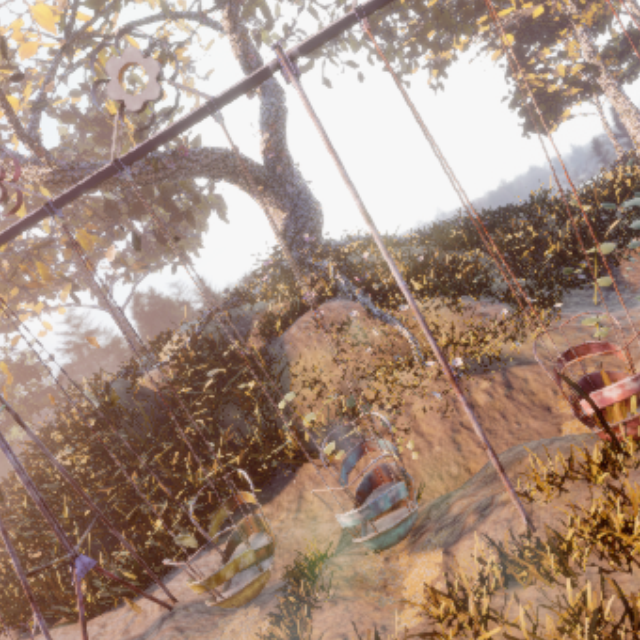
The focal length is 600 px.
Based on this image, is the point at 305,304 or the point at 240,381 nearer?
the point at 240,381

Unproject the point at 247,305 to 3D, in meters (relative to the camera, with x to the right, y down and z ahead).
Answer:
(-2.28, -0.35, 19.52)

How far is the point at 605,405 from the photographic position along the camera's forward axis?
22.0ft

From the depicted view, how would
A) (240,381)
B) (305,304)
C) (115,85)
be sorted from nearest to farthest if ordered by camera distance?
(115,85) → (240,381) → (305,304)

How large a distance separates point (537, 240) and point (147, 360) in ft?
44.2

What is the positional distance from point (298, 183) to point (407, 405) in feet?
43.8

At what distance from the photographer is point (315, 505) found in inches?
479

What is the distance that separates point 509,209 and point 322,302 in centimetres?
925

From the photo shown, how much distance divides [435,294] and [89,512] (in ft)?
33.8

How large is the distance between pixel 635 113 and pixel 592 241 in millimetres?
27513

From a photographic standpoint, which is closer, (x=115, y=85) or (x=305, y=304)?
(x=115, y=85)

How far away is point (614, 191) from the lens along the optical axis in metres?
22.4

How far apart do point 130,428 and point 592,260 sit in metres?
13.5

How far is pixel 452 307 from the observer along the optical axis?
1458 centimetres

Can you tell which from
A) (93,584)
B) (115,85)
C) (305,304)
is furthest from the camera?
(305,304)

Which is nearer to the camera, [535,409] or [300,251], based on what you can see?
[535,409]

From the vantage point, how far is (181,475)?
46.3ft

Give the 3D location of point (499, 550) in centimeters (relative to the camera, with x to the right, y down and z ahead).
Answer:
(190, 244, 604)

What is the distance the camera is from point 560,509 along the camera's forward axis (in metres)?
5.87

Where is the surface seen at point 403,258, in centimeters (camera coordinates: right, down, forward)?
(274, -188, 1959)

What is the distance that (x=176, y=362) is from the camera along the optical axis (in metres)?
16.5

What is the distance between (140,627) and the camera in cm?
1045

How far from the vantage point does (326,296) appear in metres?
18.7
